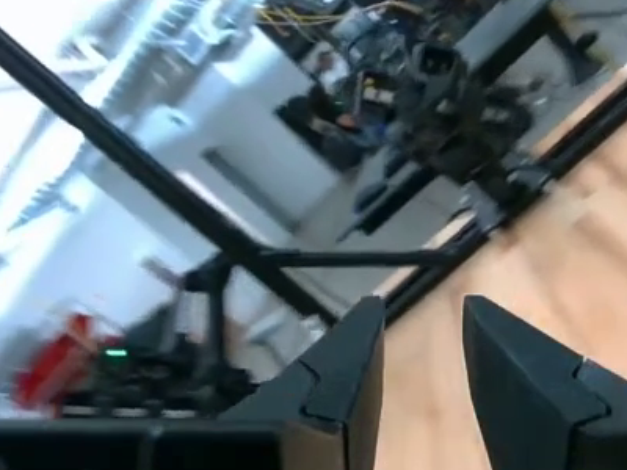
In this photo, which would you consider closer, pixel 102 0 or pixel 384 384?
pixel 384 384

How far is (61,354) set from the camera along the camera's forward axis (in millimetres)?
4536

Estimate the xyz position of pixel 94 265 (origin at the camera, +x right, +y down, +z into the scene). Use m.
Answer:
(-1.910, 0.269, 4.791)

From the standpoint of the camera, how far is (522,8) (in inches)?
43.83

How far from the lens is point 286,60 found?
5283mm

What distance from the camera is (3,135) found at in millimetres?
4177

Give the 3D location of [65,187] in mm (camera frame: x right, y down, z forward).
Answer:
(-2125, -417, 4701)

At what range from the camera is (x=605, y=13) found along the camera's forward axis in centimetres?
371.6

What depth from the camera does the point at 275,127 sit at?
5.390 meters

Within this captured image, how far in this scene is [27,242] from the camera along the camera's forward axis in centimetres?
462.3

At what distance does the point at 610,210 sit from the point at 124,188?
4774 millimetres

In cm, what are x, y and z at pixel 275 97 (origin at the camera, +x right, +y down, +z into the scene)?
(-37.8, -142.1, 533.8)

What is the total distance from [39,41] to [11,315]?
2251 millimetres

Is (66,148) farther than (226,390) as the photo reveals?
Yes

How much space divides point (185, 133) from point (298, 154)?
1.141 metres

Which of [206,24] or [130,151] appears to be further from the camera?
[206,24]

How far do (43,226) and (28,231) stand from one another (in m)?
0.108

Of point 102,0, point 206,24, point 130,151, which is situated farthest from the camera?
point 206,24

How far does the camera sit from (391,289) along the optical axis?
36.11 inches

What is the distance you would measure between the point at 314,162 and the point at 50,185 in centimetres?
241.4

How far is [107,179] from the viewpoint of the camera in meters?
4.810

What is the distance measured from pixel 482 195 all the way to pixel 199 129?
479.2 centimetres

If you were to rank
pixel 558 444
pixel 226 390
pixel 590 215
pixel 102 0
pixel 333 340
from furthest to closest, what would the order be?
pixel 102 0, pixel 226 390, pixel 590 215, pixel 333 340, pixel 558 444
